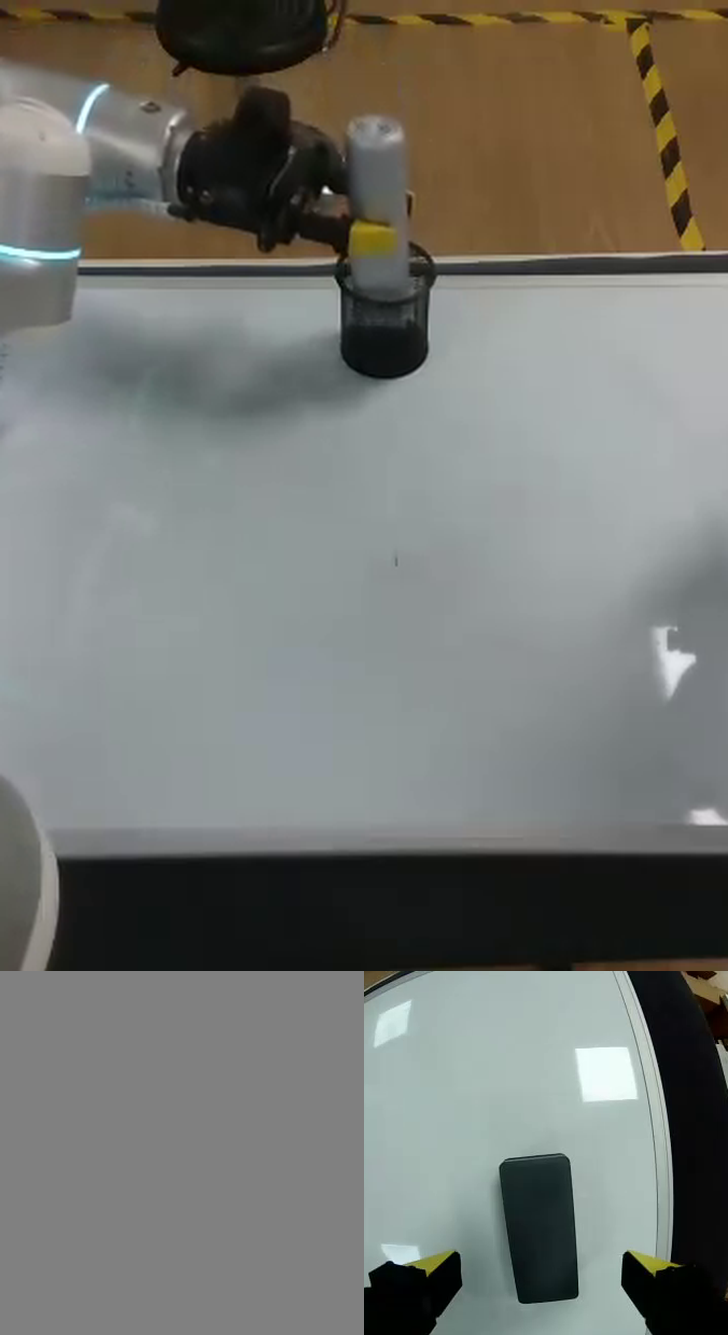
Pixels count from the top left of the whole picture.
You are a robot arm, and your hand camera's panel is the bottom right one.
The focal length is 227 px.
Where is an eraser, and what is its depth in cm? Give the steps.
Position in the image: (539, 1228)
Edge pixels: (506, 1232), (574, 1225)
Size in pixels = √((574 − 506)² + (1232 − 1225)²) = 68 px
Real size ≈ 4.6 cm
Distance from the camera = focal length × real size / size in pixels = 227 × 4.6 / 68 = 15.4 cm
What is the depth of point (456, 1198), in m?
0.189
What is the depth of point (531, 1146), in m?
0.183
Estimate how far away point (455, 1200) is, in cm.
18.9
